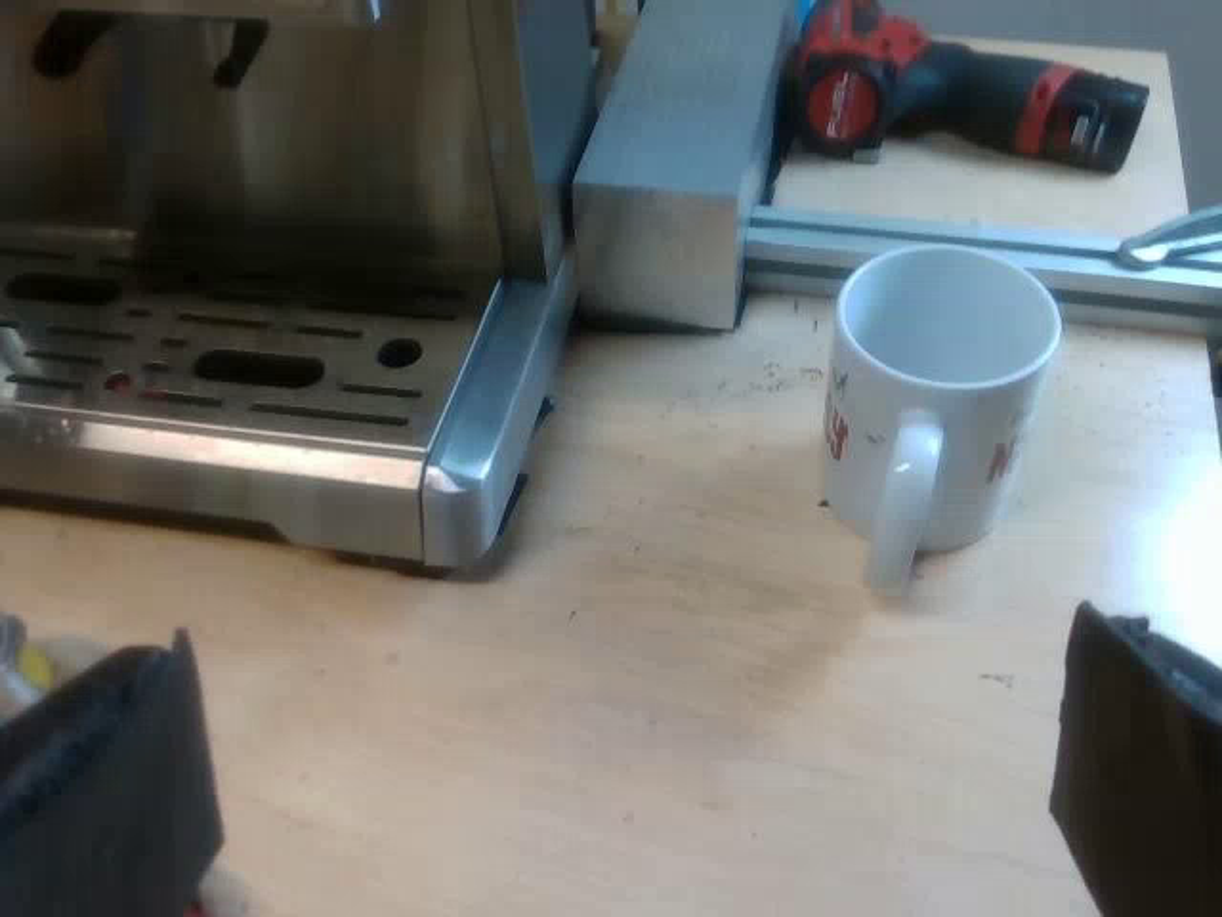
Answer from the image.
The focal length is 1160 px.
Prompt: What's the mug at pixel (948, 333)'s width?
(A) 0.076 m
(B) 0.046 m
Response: A

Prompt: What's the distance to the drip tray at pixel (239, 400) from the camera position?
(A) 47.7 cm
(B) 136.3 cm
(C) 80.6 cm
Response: A

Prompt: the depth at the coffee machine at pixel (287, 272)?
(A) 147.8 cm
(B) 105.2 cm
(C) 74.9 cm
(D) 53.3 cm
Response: D

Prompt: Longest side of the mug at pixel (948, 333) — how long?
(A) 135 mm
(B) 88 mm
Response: A

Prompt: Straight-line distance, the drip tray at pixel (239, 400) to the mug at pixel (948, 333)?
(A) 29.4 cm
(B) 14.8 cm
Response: A

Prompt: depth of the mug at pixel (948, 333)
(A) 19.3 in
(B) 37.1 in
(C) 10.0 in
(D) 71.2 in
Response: A

